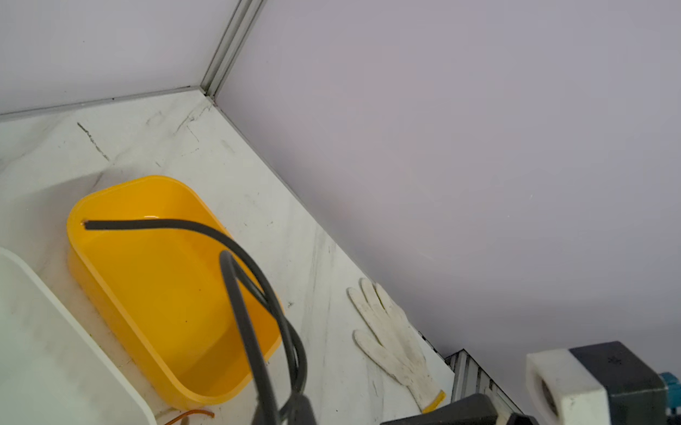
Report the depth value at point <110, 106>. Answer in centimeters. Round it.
Looking through the camera, point <110, 106> is about 52 cm away.
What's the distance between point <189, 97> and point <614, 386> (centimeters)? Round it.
The Euclidean distance from point <189, 97> to point <614, 386> measures 69 cm.
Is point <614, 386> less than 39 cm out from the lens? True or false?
true
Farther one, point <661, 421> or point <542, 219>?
Ranking point <661, 421> and point <542, 219> by depth, the farther comes out as point <542, 219>.
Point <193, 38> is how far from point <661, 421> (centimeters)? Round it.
The straight-line distance between point <661, 421> and point <193, 38> is 71 cm.
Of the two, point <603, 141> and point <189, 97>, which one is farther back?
From the camera's viewpoint, the farther of point <603, 141> and point <189, 97> is point <189, 97>.
